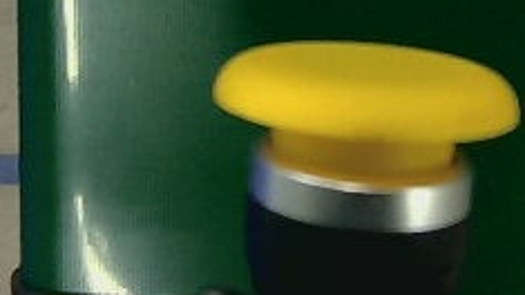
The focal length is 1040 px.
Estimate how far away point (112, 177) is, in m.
0.229
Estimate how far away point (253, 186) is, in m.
0.141
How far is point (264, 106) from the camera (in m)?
0.139
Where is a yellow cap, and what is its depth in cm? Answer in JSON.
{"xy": [358, 112], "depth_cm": 13.5}
